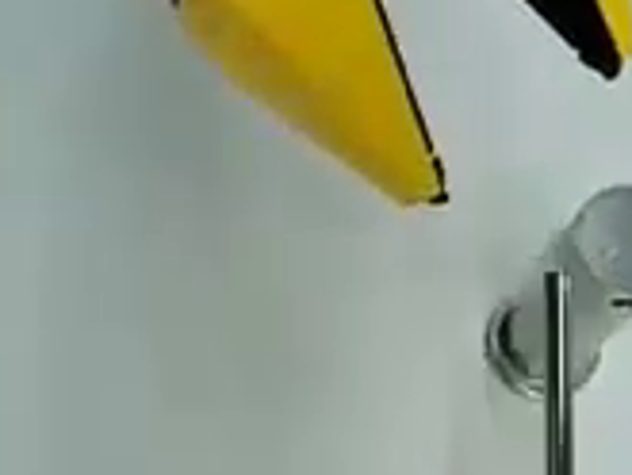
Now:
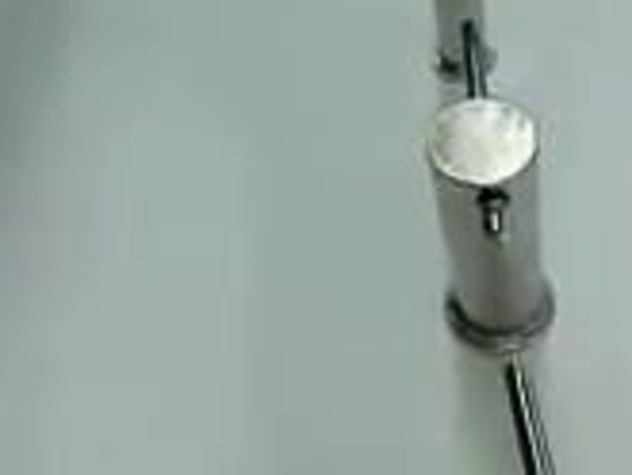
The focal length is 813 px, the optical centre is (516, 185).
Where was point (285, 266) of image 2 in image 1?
[525, 102]
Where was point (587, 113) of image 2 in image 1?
out of view
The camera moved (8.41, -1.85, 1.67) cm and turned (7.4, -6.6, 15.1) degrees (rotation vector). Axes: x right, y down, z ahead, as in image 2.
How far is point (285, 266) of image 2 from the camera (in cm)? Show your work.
Same point in image 1: (525, 102)
Lens distortion: too large to triangulate
Depth by eye ≈ 20.1 cm
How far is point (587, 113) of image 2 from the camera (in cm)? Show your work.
Same point in image 1: out of view, so can't triangulate
Depth by eye ≈ 22.9 cm
